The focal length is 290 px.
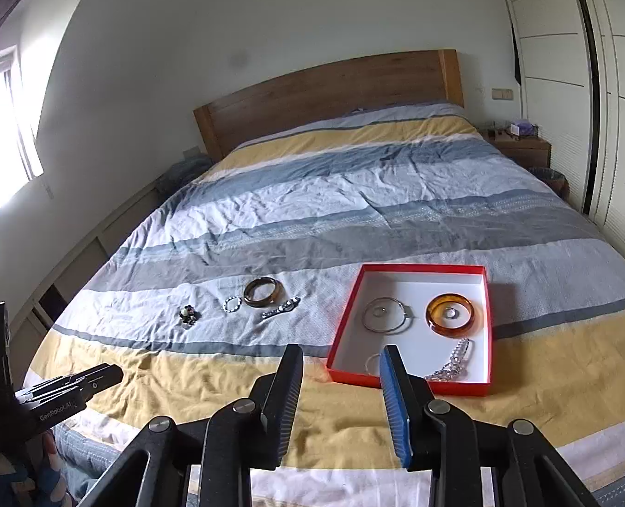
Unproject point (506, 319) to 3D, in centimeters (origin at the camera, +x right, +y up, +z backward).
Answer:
(27.8, -9.1, -33.3)

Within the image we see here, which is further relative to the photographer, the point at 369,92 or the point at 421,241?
the point at 369,92

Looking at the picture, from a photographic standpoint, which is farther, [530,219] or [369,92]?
[369,92]

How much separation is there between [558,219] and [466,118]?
1.109m

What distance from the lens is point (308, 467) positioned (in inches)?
10.23

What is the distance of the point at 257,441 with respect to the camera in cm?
5.8

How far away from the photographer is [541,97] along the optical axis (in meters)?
1.154

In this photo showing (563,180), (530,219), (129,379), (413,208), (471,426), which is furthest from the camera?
(563,180)

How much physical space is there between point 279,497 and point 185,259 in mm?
707

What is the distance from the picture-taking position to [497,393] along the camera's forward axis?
0.254 m

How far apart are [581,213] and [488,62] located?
116.2 cm

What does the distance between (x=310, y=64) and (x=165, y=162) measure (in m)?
1.365

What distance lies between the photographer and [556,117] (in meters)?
1.057

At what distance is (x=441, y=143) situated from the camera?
3.704 feet

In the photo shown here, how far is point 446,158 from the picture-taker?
964 mm

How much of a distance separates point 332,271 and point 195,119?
197.7 cm

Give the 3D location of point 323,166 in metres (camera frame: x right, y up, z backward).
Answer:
(0.040, 0.365, -1.157)

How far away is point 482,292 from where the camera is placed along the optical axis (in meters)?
0.382

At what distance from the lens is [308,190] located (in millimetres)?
977

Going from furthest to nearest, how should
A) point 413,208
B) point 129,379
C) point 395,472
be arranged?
point 413,208, point 129,379, point 395,472

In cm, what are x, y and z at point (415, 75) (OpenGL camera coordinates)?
(61.3, 115.8, -147.6)

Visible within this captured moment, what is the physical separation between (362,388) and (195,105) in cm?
222.1
